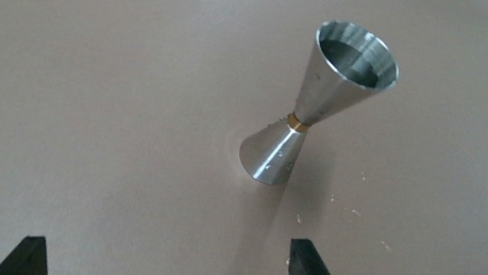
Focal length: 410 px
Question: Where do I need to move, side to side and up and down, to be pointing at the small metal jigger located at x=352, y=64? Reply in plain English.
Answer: Just 9.8 centimeters right and 7.0 centimeters up.

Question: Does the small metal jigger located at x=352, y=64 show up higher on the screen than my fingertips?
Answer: Yes.

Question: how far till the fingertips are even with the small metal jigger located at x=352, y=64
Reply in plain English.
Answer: Roughly 7.3 centimeters.

